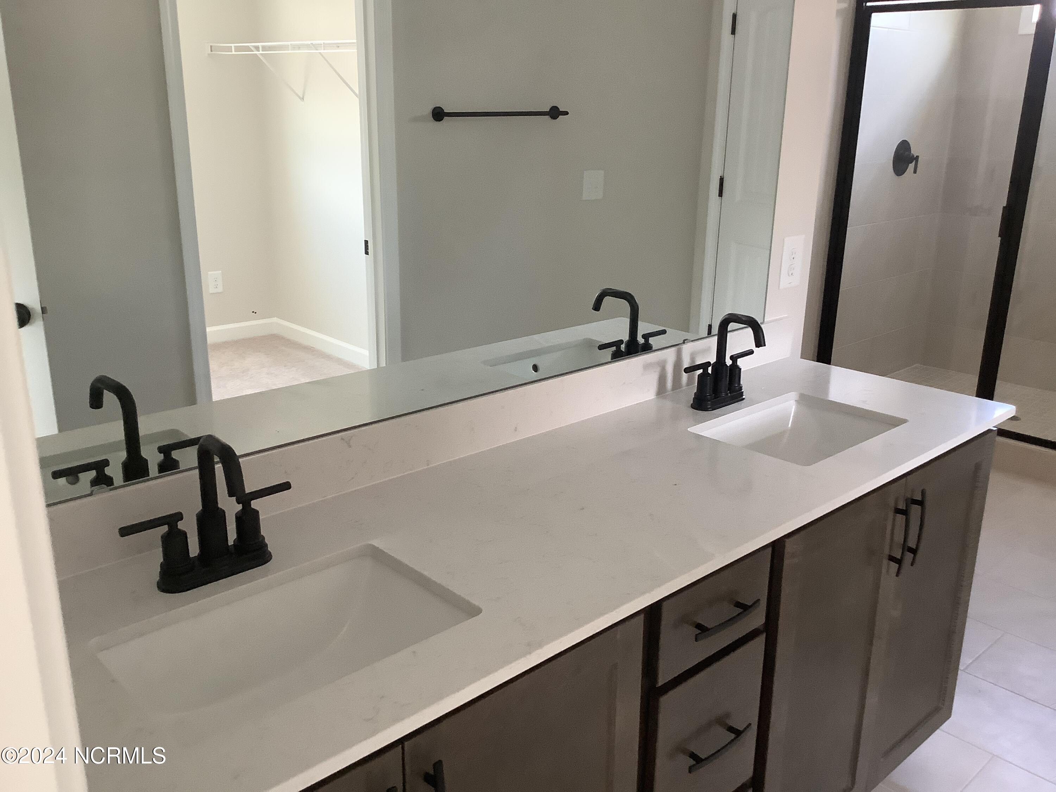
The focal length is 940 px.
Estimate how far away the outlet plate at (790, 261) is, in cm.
232.3
